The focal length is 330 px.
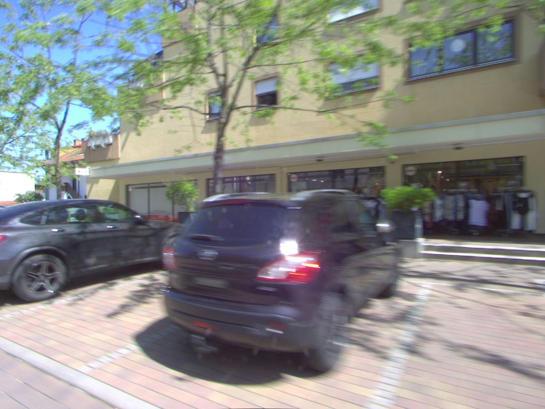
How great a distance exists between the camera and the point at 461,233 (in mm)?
10934

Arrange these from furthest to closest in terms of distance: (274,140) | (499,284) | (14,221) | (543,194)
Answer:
(274,140) → (543,194) → (499,284) → (14,221)

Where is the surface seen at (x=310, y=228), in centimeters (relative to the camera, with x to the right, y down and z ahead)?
(33, 20, 299)

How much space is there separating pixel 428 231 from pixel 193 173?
10875 mm

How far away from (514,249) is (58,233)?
9395 millimetres

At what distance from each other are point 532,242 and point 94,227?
1032cm

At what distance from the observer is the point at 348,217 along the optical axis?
3.80 meters

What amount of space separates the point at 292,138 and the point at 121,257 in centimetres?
917

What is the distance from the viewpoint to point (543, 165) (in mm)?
9902

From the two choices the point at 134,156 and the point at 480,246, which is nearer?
the point at 480,246

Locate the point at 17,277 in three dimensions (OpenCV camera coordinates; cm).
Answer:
(-393, 107, 496)

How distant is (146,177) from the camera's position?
732 inches

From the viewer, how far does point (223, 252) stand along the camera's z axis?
2.78m

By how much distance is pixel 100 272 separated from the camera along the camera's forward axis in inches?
288

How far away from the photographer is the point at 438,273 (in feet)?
22.7

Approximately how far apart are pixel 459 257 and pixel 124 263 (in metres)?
7.41

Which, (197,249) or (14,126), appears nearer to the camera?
(197,249)

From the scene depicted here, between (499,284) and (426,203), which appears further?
(426,203)

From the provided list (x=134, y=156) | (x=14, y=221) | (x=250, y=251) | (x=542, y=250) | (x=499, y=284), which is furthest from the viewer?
(x=134, y=156)

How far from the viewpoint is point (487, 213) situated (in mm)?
9908

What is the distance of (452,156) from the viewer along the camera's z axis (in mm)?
11040

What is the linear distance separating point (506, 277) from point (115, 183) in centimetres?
1957

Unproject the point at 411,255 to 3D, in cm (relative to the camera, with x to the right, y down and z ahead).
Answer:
(340, 121, 835)
